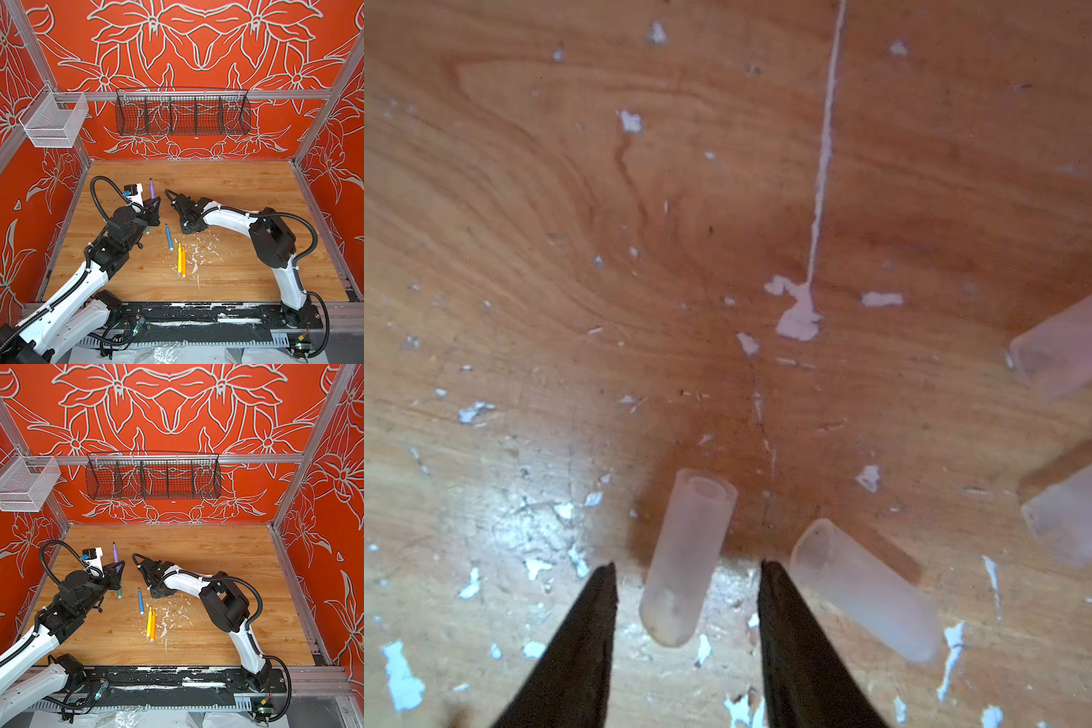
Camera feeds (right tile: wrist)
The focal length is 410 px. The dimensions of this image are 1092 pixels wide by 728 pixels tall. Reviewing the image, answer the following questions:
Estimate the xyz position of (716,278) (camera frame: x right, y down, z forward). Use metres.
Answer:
(-0.003, -0.019, 0.098)

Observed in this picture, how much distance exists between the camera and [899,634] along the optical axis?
108 millimetres

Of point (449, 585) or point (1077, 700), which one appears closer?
point (449, 585)

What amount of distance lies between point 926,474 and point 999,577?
0.119 feet

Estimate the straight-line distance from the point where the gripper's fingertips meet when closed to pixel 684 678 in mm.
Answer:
40

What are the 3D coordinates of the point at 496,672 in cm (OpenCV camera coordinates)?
(-6.4, 8.0, 10.8)

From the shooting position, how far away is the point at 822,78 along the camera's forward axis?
0.308 feet

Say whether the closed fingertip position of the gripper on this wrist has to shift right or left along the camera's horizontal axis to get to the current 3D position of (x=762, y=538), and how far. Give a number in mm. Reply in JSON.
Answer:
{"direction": "right", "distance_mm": 19}

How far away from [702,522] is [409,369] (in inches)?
3.23

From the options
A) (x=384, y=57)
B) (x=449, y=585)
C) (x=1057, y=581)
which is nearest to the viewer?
(x=384, y=57)

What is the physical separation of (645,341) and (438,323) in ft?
0.17

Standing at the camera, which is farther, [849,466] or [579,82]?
[849,466]

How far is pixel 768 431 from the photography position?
4.18 inches

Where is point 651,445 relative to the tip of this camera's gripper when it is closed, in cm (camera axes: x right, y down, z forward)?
(-1.0, -2.9, 0.8)

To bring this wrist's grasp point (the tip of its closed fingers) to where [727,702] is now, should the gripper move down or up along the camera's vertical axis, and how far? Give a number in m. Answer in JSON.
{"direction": "down", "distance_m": 0.041}

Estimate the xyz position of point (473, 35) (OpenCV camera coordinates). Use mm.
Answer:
(-56, -68, 83)

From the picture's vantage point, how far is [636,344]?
3.88 inches

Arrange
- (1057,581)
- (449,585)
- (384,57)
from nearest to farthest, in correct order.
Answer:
(384,57)
(449,585)
(1057,581)

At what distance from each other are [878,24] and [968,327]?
69 millimetres

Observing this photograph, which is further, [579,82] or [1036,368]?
[1036,368]

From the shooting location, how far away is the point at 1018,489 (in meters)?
0.12

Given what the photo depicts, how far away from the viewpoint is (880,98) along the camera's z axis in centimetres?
9.6

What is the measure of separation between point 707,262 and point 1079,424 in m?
0.10

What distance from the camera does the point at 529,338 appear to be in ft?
0.31

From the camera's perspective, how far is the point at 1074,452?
0.12m

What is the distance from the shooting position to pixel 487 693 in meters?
0.11
